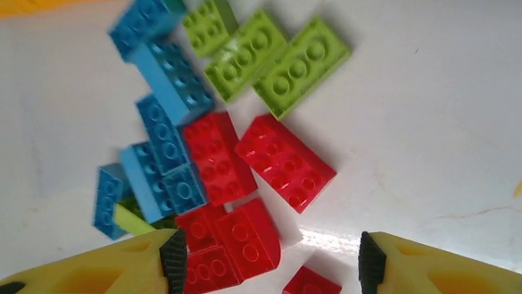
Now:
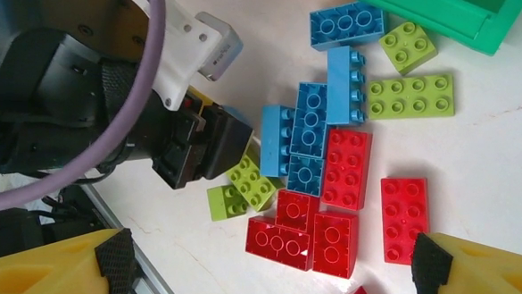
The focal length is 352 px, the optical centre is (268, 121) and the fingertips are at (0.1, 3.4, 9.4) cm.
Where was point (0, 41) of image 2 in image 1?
out of view
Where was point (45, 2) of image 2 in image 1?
out of view
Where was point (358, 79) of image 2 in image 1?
[174, 66]
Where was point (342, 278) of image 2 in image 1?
[271, 270]
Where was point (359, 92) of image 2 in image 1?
[184, 77]
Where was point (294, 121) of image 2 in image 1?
[149, 143]
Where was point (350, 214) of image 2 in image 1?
[248, 202]
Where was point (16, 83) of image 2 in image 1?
out of view
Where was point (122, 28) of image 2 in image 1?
out of view
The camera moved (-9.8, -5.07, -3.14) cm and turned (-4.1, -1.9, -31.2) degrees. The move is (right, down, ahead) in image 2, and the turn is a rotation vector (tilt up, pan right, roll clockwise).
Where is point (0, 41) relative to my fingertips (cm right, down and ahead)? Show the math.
In image 1: out of view, so can't triangulate
Depth ≈ 15.0 cm
Right of the camera ≈ -11.6 cm
Down from the camera ≈ -3.5 cm
From the fingertips = (right, down, depth) − fingertips = (-11.6, -3.5, 15.0) − (0.1, 3.4, 9.4) = (-11.7, -6.9, 5.6) cm
Would the fingertips close on that exact spot? no
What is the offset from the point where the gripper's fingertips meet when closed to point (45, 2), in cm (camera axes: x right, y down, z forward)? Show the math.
In image 1: out of view, so can't triangulate
Depth ≈ 15.2 cm
Right of the camera ≈ -9.8 cm
Down from the camera ≈ -5.2 cm
From the fingertips = (right, down, depth) − fingertips = (-9.8, -5.2, 15.2) − (0.1, 3.4, 9.4) = (-9.9, -8.6, 5.8) cm
Would the fingertips close on that exact spot? no
